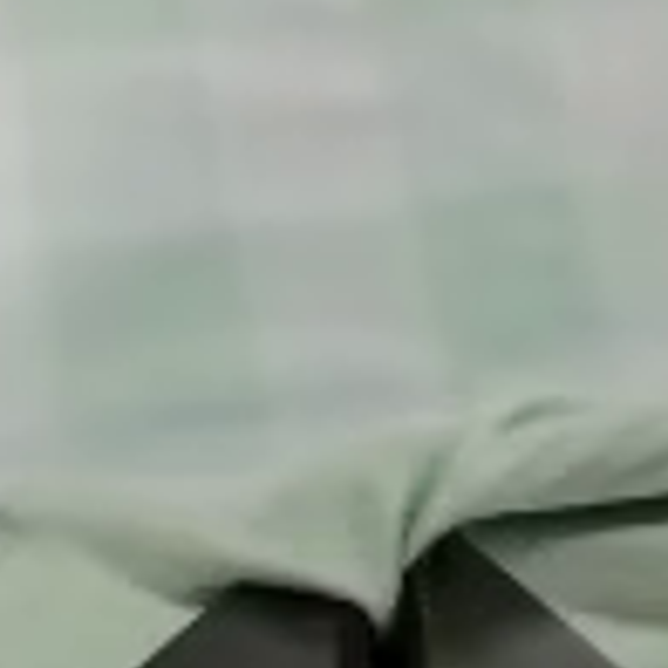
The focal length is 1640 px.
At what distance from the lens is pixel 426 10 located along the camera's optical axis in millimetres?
350

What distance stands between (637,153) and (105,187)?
0.116m

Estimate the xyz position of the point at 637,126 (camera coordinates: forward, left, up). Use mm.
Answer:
(357, -67, 46)

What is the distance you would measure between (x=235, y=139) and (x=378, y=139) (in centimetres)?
3.0

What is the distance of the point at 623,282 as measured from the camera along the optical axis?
0.347m

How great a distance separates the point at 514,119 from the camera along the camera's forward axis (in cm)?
34.9

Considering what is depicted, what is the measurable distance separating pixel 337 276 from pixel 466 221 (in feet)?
0.102

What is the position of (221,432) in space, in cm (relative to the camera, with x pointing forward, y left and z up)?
(31.7, 2.2, -1.9)

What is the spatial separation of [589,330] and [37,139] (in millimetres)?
119

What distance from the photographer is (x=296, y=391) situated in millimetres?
322

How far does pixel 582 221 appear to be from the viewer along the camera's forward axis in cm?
34.8

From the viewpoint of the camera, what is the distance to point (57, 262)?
31.6 centimetres

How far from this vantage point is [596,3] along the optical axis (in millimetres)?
361

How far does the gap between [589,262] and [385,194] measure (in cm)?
4.7

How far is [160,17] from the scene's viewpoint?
1.093ft

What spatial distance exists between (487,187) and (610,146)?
0.031m

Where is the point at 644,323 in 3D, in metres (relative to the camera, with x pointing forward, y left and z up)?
(0.346, -0.066, 0.002)

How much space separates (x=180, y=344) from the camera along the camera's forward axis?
31.9cm
